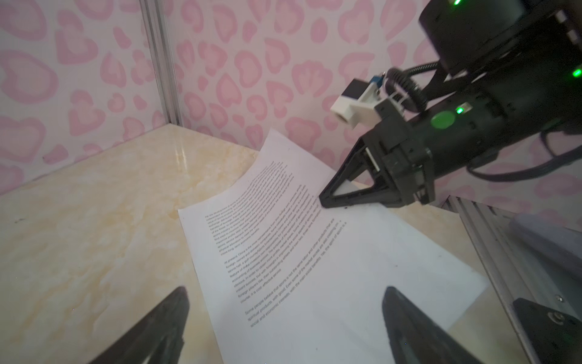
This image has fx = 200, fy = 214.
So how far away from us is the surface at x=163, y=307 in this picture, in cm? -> 7.9cm
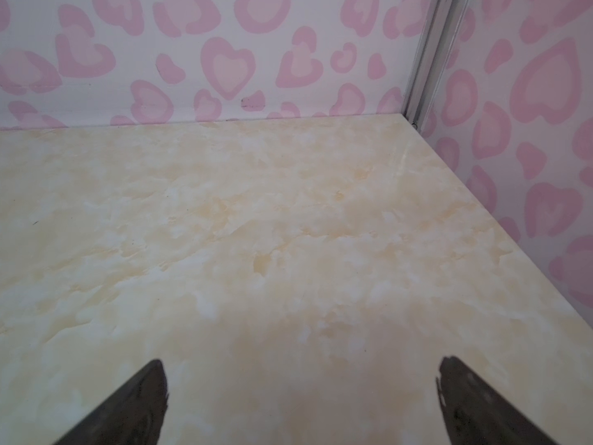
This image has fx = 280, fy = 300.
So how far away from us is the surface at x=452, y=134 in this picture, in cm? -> 40.2cm
